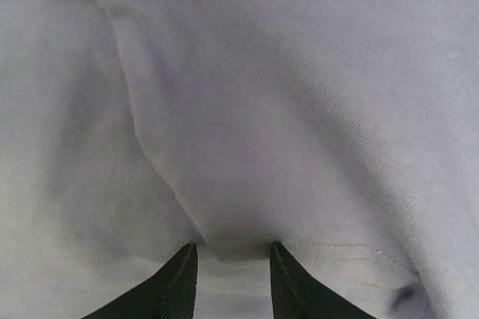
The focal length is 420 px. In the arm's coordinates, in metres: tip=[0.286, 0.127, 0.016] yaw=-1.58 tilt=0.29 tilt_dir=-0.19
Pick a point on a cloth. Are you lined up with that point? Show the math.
Cloth: pixel (114, 104)
Where the gripper would land: (231, 243)
Error right in the image ~ -0.034 m
Error up in the image ~ 0.056 m
Image right, in the arm's axes = (cos(yaw), sin(yaw)) = (cos(-1.58), sin(-1.58)) = (-0.009, -1.000)
Image up, in the arm's axes = (-sin(yaw), cos(yaw)) = (1.000, -0.009)
Move = error right * image right + error up * image up = -0.034 * (-0.009, -1.000) + 0.056 * (1.000, -0.009) = (0.056, 0.033) m
Goal = tip + move = (0.286, 0.127) + (0.056, 0.033) = (0.342, 0.160) m
Length of the move = sqrt(0.056**2 + 0.033**2) = 0.065 m
Lined up (within 0.02 m)? 0.065 >= 0.02, so no
